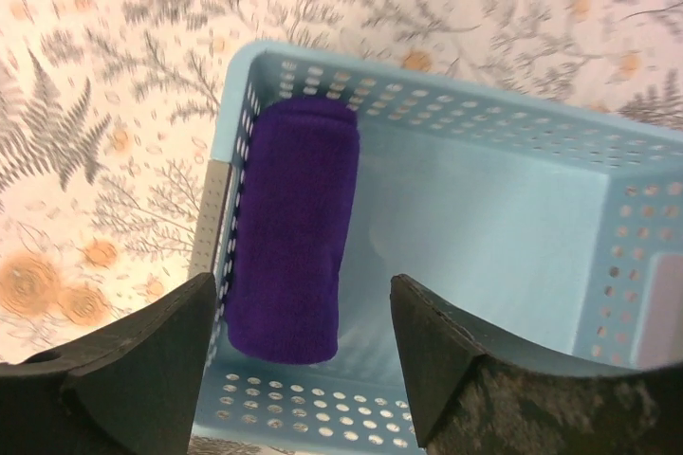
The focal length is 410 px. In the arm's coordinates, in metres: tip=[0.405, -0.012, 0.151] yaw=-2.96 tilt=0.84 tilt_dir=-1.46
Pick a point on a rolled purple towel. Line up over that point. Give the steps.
Rolled purple towel: pixel (292, 228)
Spot straight below the gripper: (291, 257)
Offset right in the picture ≈ 0.000 m
Offset up in the picture ≈ 0.016 m
Picture right, in the arm's axes = (cos(yaw), sin(yaw)) = (cos(-2.96), sin(-2.96)) = (-0.984, -0.181)
Picture up, in the arm's axes = (-sin(yaw), cos(yaw)) = (0.181, -0.984)
Move = offset right · picture right + offset up · picture up = 0.000 · (-0.984, -0.181) + 0.016 · (0.181, -0.984) = (0.003, -0.016) m
Target = tip + move = (0.405, -0.012) + (0.003, -0.016) = (0.408, -0.028) m
Length of the move = √(0.003² + (-0.016)²) = 0.016 m
Lined up already (within 0.02 m)? 0.016 < 0.02, so yes
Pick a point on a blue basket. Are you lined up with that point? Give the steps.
Blue basket: pixel (487, 124)
Spot straight below the gripper: (291, 257)
Offset right in the picture ≈ 0.122 m
Offset up in the picture ≈ 0.080 m
Picture right, in the arm's axes = (cos(yaw), sin(yaw)) = (cos(-2.96), sin(-2.96)) = (-0.984, -0.181)
Picture up, in the arm's axes = (-sin(yaw), cos(yaw)) = (0.181, -0.984)
Move = offset right · picture right + offset up · picture up = 0.122 · (-0.984, -0.181) + 0.080 · (0.181, -0.984) = (-0.106, -0.101) m
Target = tip + move = (0.405, -0.012) + (-0.106, -0.101) = (0.299, -0.113) m
Length of the move = √((-0.106)² + (-0.101)²) = 0.146 m
Lined up (within 0.02 m)? 0.146 ≥ 0.02, so no
